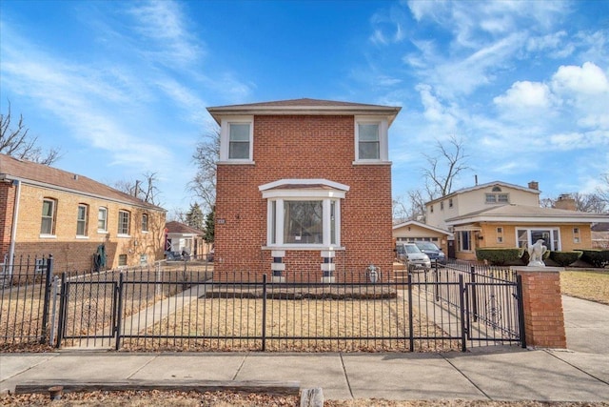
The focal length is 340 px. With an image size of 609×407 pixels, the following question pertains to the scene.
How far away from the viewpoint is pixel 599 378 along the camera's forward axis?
14.7 ft

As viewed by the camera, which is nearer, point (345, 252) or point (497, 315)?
point (497, 315)

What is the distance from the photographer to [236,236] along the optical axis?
1234 cm

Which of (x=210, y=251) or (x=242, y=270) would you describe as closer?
(x=242, y=270)

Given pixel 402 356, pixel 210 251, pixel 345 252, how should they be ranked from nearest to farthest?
pixel 402 356
pixel 345 252
pixel 210 251

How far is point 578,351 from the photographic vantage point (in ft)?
18.4

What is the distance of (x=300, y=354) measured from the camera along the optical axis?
551cm

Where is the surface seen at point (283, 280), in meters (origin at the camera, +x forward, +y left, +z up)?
(11.81, 0.74, -2.68)

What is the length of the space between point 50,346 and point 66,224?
12.8m

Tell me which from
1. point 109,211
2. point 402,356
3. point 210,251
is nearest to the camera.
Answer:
point 402,356

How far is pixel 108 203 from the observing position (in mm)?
19719

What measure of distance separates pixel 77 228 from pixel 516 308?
62.7ft

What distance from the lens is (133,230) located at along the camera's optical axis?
22.7 m

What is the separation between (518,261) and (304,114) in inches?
714

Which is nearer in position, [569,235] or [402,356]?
[402,356]

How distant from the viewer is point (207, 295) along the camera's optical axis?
10.5 meters

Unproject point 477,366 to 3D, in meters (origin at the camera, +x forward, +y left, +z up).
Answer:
(4.96, -2.52, -2.38)

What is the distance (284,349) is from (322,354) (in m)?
0.69

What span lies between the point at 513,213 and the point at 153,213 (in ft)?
84.8

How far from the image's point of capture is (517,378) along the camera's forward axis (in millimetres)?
4504

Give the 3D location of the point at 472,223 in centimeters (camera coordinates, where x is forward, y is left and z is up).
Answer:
(2495, -1233, -147)

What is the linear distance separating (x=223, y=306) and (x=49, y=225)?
11523mm

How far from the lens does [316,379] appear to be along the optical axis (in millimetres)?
4504
